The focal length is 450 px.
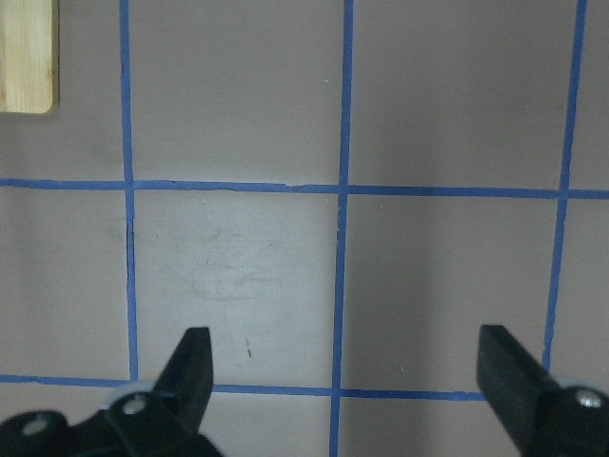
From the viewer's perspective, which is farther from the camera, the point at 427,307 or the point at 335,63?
the point at 427,307

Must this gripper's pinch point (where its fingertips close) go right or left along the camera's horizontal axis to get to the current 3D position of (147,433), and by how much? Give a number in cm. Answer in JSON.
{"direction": "left", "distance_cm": 4.4}

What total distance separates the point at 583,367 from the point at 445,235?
22.5cm

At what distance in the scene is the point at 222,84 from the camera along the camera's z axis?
18.78 inches

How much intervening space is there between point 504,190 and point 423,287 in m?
0.137

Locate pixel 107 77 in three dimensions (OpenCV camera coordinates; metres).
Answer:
(-0.221, -0.161, 0.479)

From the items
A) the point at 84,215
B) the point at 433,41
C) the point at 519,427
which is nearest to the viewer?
the point at 519,427

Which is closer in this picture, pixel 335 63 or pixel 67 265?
pixel 335 63

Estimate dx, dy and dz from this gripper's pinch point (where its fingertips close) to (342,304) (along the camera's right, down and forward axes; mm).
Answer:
(22, 49, 349)

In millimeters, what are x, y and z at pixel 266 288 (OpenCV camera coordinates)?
(-52, 70, 508)

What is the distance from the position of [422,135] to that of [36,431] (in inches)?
17.66

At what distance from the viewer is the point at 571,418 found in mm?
92

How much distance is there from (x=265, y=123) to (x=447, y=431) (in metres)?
0.415

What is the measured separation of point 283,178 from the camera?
489 millimetres

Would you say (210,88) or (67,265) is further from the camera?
(67,265)

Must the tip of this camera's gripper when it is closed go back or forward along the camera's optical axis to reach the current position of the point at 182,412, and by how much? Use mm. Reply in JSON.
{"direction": "back", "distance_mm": 47}

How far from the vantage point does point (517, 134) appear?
0.476 meters

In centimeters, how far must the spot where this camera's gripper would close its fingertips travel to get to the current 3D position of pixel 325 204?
33.9

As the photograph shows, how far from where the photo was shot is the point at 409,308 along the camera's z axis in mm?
507

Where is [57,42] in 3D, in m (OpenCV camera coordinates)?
(-0.273, -0.198, 0.475)

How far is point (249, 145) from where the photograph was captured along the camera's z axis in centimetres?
48.5

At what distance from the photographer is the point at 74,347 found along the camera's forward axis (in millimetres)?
525

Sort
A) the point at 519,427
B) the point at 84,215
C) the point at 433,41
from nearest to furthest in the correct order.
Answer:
the point at 519,427 → the point at 433,41 → the point at 84,215

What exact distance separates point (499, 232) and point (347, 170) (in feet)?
0.593

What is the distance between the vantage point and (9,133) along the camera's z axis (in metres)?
0.491

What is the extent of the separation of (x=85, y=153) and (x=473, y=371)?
50.4cm

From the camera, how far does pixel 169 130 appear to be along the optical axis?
486mm
